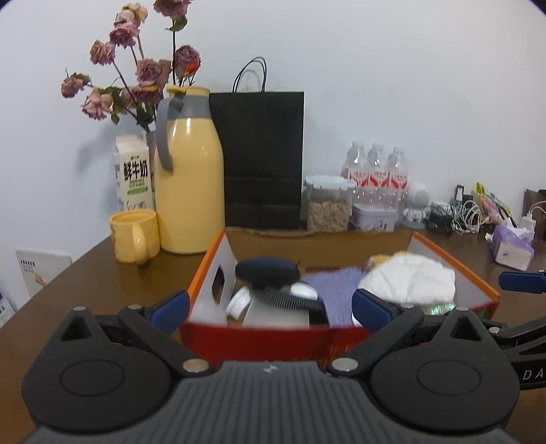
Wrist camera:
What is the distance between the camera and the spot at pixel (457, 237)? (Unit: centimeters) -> 59.1 centimeters
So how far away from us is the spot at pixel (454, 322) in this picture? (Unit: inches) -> 2.8 inches
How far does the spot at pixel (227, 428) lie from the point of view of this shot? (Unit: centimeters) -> 3.9 centimeters
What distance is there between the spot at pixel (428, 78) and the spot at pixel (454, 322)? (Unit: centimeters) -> 83.4 centimeters
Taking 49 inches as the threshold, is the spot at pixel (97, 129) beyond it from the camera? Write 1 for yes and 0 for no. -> 0
